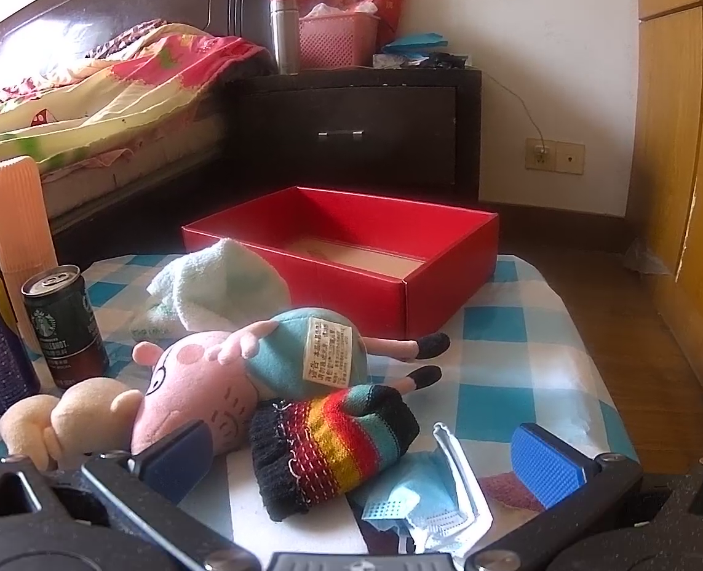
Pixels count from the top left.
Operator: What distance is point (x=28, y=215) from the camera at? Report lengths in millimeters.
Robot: ~317 mm
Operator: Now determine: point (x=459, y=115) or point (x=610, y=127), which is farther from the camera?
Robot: point (x=610, y=127)
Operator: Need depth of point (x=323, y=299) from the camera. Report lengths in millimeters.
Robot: ~360 mm
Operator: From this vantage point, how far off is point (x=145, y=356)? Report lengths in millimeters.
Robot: ~266 mm
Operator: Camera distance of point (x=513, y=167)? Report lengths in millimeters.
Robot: ~1175 mm
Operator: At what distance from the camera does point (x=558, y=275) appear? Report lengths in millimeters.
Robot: ~1045 mm
